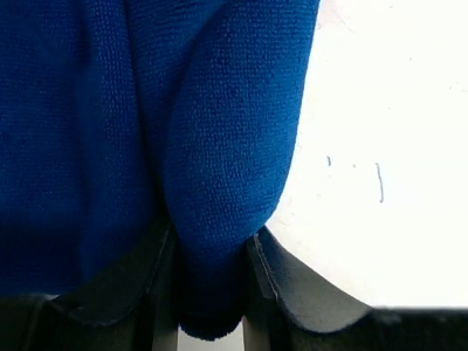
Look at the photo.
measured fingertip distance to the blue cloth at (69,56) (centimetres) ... 7
